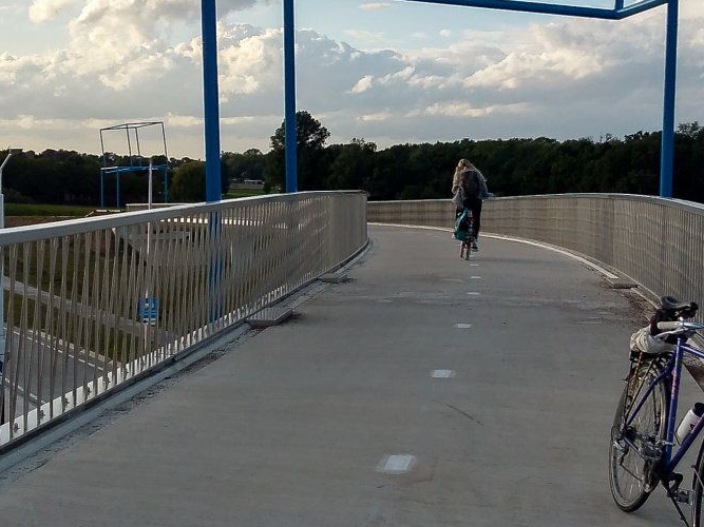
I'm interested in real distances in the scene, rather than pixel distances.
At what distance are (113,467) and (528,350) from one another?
500 centimetres

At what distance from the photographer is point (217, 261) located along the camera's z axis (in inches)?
469

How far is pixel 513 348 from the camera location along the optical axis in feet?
37.0

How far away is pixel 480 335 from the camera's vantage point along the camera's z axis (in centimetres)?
1208

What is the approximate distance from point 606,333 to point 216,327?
11.4ft

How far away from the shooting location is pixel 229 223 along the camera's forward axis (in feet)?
40.6

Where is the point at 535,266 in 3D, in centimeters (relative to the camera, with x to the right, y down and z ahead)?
(286, 4, 2141)

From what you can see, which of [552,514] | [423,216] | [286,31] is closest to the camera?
[552,514]

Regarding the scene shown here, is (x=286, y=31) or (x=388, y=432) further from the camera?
(x=286, y=31)

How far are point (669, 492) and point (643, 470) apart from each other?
0.97ft

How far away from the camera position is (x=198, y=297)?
37.3ft

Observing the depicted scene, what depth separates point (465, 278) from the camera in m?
18.3

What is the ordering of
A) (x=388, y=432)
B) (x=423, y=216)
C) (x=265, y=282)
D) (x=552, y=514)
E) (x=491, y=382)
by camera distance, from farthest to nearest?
(x=423, y=216) → (x=265, y=282) → (x=491, y=382) → (x=388, y=432) → (x=552, y=514)

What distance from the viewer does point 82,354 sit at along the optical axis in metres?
8.53

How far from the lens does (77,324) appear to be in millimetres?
8505

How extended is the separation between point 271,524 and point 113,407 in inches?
118

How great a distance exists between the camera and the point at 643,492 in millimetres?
6005

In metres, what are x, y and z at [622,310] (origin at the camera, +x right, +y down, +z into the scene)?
(2.84, 0.49, 14.49)

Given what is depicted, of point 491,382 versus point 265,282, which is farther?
point 265,282

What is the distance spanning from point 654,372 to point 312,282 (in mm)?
11608

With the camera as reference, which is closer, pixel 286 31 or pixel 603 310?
pixel 603 310

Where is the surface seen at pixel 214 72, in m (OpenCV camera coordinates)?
(-1.58, -2.21, 15.83)

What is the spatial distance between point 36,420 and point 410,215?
144ft
